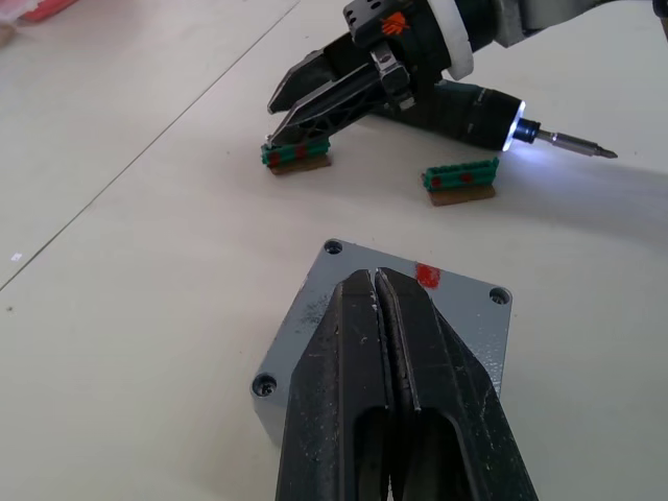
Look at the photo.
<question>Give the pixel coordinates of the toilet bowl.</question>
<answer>I can't tell, because I don't see any toilet bowl.</answer>
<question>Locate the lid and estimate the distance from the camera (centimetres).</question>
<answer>x=459, y=314, 15 cm</answer>
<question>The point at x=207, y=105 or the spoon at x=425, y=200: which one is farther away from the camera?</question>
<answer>I'd need a view that shows the spoon, and this one doesn't.</answer>
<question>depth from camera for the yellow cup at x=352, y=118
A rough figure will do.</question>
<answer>I don't see any yellow cup in this image.</answer>
